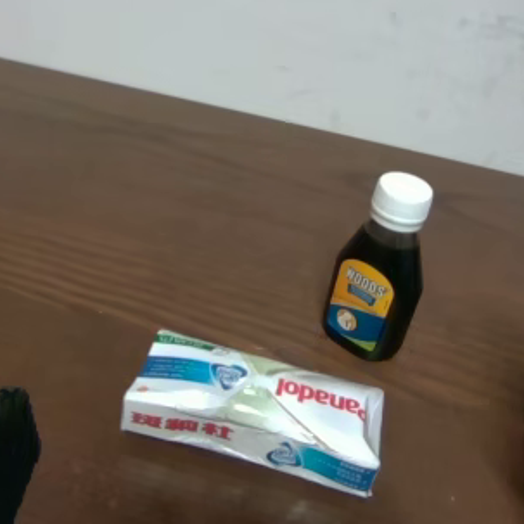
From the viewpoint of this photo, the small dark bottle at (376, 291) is 31.5 cm away.
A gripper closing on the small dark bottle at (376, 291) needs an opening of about 4.7 cm.
